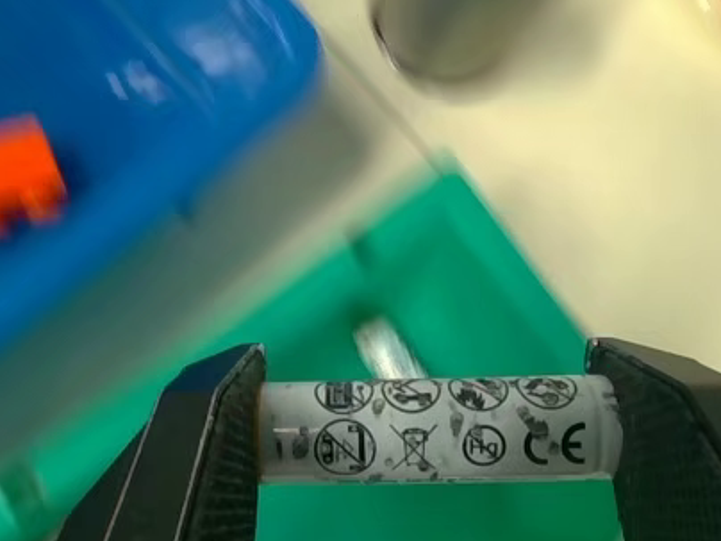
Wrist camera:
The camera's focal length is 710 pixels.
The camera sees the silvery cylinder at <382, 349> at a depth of 9in.
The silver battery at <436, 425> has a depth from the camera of 4in.
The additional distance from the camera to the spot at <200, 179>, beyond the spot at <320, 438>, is 4in.
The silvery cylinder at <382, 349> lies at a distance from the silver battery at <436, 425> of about 5in.
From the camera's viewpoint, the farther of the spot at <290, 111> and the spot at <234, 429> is the spot at <290, 111>.
